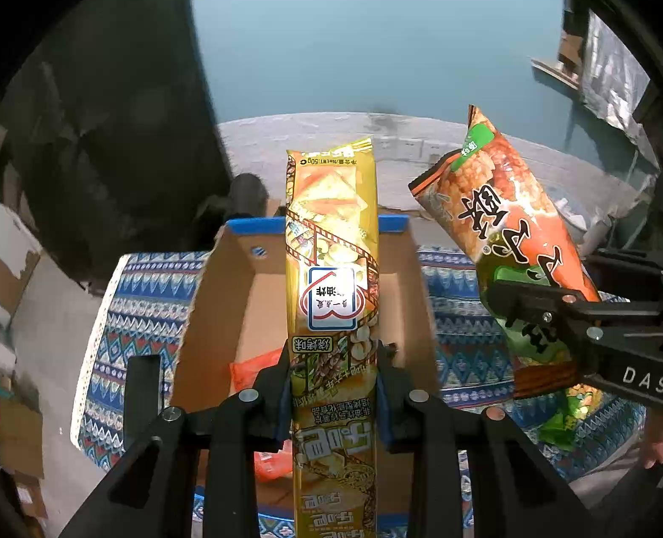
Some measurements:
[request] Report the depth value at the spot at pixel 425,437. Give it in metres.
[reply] 0.058 m.
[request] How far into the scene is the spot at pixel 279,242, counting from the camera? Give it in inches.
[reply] 13.3 in.
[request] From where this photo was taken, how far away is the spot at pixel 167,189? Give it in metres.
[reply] 0.540 m.
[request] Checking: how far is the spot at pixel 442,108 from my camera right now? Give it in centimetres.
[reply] 64.8 cm.
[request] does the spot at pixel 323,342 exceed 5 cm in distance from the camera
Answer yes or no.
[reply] Yes.
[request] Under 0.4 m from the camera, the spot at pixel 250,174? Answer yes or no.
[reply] No.
